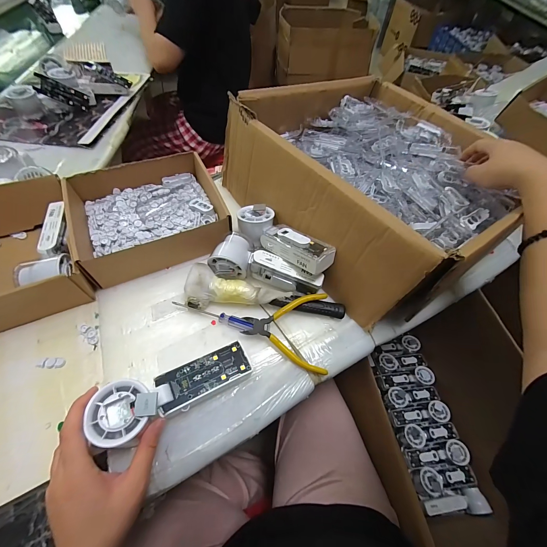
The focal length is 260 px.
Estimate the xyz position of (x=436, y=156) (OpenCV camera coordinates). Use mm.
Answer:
(287, -206, 463)

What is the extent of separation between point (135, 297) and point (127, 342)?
6.7cm

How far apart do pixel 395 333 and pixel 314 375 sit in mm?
139

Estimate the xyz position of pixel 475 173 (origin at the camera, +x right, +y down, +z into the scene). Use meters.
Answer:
(0.282, -0.140, 0.367)

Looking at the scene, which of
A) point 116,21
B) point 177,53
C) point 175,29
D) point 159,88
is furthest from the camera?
point 159,88

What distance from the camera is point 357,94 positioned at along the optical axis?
53.7cm

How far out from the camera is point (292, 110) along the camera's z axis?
0.48 m

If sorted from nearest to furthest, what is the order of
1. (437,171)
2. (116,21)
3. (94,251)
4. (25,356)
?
(25,356) < (94,251) < (437,171) < (116,21)

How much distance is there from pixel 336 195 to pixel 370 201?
4.0 cm

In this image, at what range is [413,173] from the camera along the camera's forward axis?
0.45m

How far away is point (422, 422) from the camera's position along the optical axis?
2.638 feet

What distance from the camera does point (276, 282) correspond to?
1.270 feet

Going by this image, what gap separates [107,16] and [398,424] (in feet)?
6.24

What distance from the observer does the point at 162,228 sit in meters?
0.44

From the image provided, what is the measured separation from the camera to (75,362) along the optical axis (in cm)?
32.9

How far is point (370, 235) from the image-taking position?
0.31m

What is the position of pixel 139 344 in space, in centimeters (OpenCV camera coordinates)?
(-17.5, 9.3, 34.3)

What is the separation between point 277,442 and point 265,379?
316mm

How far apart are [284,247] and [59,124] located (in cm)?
67.7

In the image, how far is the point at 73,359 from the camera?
1.084 feet

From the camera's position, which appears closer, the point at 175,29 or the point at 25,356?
the point at 25,356

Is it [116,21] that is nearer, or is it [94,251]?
[94,251]

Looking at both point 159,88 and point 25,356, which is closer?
point 25,356
